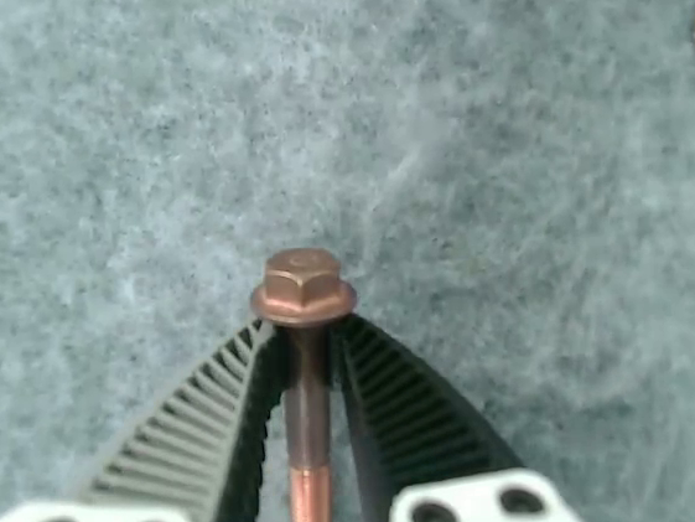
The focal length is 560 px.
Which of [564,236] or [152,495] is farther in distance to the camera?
[564,236]

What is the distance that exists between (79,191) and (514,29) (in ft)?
0.390

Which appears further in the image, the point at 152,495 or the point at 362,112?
the point at 362,112

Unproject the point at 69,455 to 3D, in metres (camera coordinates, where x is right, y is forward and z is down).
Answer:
(-0.068, 0.137, 0.047)

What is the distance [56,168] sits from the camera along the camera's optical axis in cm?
13.8

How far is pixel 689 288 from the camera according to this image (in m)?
0.147

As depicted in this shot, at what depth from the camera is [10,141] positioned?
0.138 m

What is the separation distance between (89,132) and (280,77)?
4.9 cm

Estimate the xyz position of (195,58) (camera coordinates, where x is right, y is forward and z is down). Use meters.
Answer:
(-0.038, 0.141, -0.051)

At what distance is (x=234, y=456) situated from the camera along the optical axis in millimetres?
84

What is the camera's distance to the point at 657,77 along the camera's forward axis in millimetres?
149

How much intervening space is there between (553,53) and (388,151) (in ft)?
0.168

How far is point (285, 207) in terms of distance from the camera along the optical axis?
141 millimetres

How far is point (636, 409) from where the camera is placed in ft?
0.475

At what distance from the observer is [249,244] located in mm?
140

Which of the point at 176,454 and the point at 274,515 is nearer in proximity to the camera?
the point at 176,454

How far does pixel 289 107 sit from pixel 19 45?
68 millimetres
